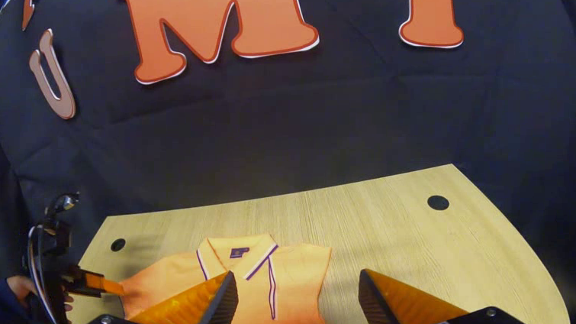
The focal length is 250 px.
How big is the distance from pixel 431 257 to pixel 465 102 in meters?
0.39

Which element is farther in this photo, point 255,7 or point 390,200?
point 390,200

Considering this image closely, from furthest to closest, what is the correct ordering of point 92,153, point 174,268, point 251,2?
point 92,153
point 174,268
point 251,2

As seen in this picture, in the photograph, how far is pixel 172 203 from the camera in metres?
0.59

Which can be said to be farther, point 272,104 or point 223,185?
point 223,185

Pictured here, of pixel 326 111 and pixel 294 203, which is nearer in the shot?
pixel 326 111

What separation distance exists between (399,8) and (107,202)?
2.935ft

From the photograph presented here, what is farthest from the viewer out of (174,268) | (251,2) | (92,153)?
(92,153)

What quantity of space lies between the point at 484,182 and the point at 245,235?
2.427ft

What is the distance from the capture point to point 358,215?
0.49m

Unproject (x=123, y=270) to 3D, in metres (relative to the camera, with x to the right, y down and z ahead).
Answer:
(-0.375, 0.273, 0.413)

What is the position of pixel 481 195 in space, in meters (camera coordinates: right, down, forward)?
(0.465, 0.083, 0.449)

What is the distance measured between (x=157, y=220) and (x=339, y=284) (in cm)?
48.7

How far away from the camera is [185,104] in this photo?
42.2 centimetres

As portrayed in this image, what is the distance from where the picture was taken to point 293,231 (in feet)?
1.57

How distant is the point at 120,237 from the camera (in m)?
0.52

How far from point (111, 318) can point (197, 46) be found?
418 millimetres

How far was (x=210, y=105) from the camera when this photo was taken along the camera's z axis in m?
0.43

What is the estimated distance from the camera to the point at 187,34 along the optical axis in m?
0.33

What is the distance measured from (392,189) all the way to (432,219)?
133 mm

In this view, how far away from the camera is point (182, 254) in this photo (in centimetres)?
44.1

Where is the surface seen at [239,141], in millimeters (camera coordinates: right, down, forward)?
(-98, -47, 485)

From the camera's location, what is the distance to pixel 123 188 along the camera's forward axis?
557 millimetres
